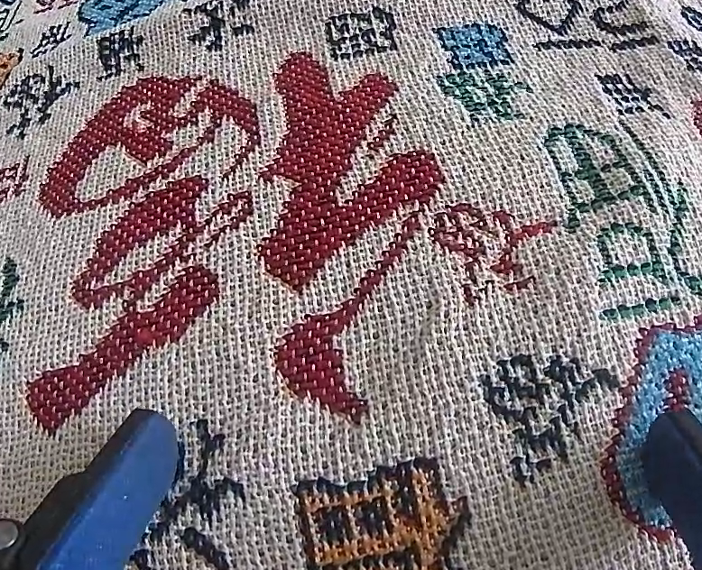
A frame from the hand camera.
camera-to-surface at (x=384, y=409) distance - 11.7 centimetres
deeper of the surface at (x=454, y=211) and the surface at (x=364, y=2) - the surface at (x=364, y=2)
3D distance between the surface at (x=590, y=170) and the surface at (x=226, y=104) - 11.4 centimetres
the surface at (x=226, y=104) range from camera - 17.1 centimetres
the surface at (x=660, y=139) z distance from camera - 14.4 centimetres
the surface at (x=590, y=170) camera distance - 14.5 centimetres
distance between the surface at (x=454, y=211) and the surface at (x=384, y=409) - 5.5 centimetres
